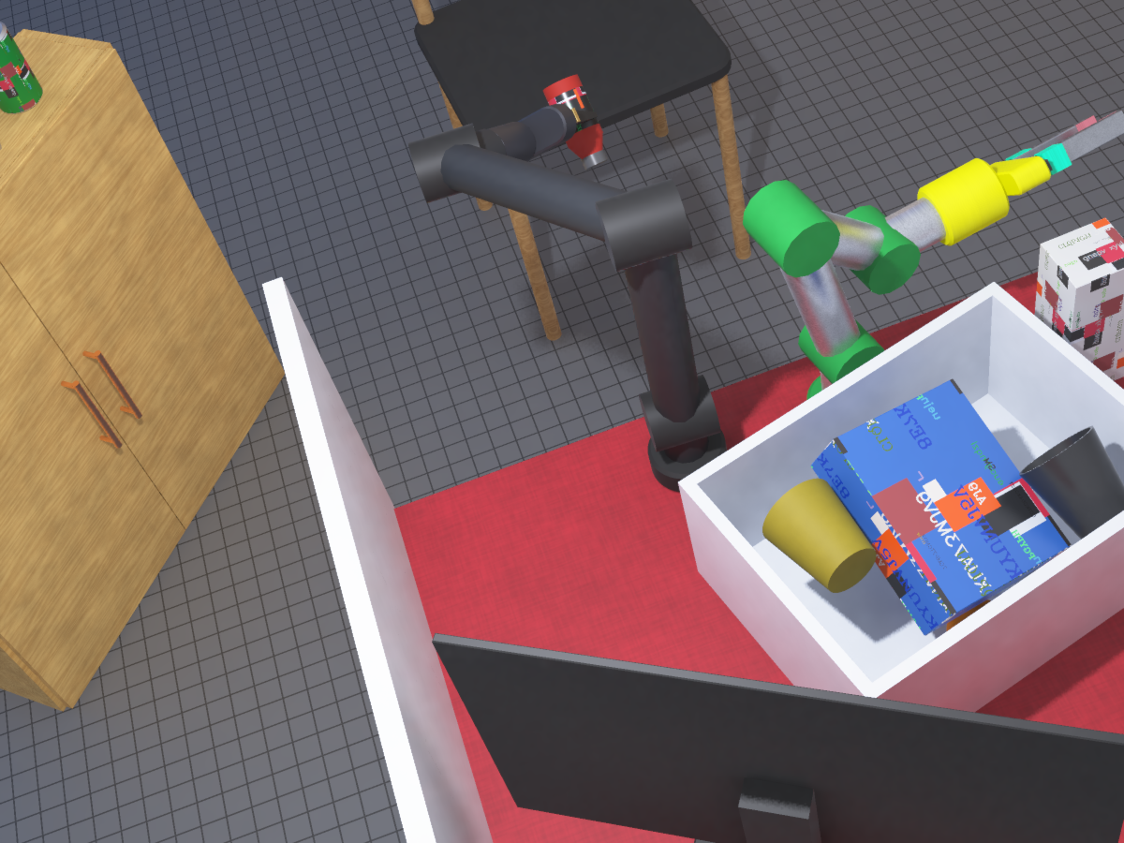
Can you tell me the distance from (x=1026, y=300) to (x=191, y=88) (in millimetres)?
2224

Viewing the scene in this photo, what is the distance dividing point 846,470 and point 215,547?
4.862 ft

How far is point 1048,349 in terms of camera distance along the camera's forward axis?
157.5cm

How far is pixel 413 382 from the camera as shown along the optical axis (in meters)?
2.83

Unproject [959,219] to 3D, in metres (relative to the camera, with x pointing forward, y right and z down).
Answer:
(1.606, 0.409, -0.207)

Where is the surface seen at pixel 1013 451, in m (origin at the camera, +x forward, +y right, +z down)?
(1.695, 0.489, 0.032)

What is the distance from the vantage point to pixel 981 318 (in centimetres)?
163.3

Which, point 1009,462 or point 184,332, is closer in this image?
point 1009,462

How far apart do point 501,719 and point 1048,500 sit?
1.945 ft

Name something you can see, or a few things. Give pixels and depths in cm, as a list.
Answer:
- box (939, 505): 149.6 cm

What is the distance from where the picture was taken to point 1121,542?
4.754 ft

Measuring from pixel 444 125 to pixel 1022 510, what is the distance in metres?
1.99

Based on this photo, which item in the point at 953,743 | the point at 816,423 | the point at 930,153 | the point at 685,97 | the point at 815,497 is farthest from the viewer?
the point at 685,97

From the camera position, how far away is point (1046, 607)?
1.45 m

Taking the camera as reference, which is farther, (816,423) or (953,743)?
(816,423)

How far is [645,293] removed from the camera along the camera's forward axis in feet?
4.83

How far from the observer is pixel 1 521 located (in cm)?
229.8

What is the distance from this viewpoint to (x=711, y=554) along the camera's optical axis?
158.8 cm
